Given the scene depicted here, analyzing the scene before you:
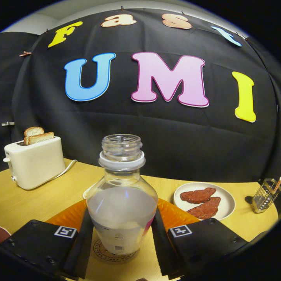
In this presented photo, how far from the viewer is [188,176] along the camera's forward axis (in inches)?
21.51

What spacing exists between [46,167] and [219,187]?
0.58 m

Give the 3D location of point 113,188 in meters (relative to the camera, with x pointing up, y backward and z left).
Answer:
(-0.041, -0.087, 0.020)

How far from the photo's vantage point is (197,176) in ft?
1.77

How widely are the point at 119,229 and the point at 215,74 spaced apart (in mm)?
674

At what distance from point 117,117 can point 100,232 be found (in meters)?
0.51

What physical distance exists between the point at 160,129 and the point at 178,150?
0.420 feet

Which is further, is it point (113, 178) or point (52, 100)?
point (52, 100)

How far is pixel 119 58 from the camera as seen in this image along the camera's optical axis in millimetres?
484

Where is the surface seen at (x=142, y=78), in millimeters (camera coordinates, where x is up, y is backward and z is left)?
(308, -493, -16)

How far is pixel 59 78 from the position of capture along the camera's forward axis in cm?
54.4

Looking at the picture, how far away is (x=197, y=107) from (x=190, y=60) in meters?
0.26

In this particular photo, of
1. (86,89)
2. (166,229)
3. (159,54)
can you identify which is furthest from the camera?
(86,89)

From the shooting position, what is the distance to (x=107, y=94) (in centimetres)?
52.9

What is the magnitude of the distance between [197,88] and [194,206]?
0.50m

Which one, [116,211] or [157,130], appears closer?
[116,211]

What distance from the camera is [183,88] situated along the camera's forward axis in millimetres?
478

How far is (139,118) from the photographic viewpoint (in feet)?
1.75

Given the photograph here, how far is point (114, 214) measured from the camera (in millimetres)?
76

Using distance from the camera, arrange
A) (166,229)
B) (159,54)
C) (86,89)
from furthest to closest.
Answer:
1. (86,89)
2. (159,54)
3. (166,229)

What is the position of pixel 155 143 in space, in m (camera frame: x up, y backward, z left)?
(-0.014, -0.541, -0.066)

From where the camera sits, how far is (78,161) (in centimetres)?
61.6

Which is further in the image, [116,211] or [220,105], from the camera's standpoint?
[220,105]
